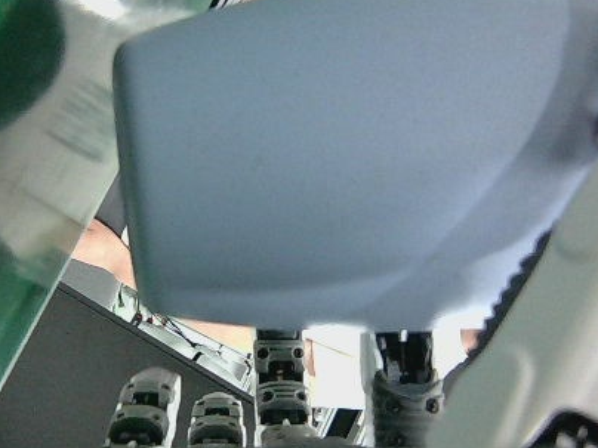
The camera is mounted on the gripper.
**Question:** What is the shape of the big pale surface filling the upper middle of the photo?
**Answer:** It is roughly four-sided with rounded corners on its left side.

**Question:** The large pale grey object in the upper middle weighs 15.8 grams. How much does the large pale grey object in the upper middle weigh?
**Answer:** It weighs 15.8 grams.

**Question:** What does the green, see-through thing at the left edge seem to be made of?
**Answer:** Clear plastic or glass

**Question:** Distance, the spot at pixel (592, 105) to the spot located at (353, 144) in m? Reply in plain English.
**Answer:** They're about 0.036m apart.

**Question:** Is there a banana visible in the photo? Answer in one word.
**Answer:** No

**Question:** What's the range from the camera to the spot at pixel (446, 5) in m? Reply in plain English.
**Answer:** 0.109m or so.

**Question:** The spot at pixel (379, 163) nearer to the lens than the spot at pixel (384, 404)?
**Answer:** Yes

